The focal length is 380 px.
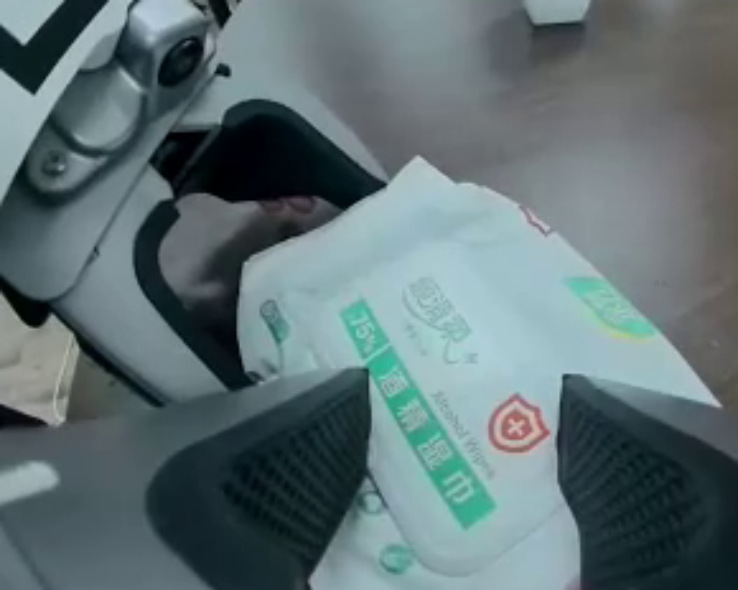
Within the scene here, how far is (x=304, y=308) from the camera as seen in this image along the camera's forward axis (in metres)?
0.147

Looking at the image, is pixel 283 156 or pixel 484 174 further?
pixel 484 174

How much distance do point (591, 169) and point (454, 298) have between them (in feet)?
0.409

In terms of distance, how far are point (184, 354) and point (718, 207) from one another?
0.239 meters

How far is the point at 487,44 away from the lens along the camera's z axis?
0.912 ft

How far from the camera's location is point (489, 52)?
0.886ft

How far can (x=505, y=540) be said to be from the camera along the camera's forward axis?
8.8cm

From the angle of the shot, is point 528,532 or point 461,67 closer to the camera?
point 528,532

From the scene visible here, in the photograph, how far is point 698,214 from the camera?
14.4 centimetres

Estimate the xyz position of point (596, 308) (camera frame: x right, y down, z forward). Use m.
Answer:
(0.074, 0.008, 0.115)

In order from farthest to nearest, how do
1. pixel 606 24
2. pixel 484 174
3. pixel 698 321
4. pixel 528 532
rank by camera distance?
pixel 606 24, pixel 484 174, pixel 698 321, pixel 528 532

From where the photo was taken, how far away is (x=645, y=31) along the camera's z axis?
0.230 meters

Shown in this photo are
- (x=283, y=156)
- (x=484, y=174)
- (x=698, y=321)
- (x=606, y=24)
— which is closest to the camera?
(x=698, y=321)

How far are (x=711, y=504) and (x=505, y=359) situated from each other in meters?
0.071

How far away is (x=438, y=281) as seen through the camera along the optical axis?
13.8cm

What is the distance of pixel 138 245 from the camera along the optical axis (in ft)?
0.373

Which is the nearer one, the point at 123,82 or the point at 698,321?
the point at 123,82

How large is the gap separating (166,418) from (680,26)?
1.456 ft

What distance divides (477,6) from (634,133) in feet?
0.894

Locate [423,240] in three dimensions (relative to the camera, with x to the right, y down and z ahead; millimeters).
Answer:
(21, -21, 151)

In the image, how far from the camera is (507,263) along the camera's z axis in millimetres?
135

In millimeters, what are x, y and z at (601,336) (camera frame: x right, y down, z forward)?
(72, 17, 109)

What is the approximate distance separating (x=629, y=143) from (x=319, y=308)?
0.195 m
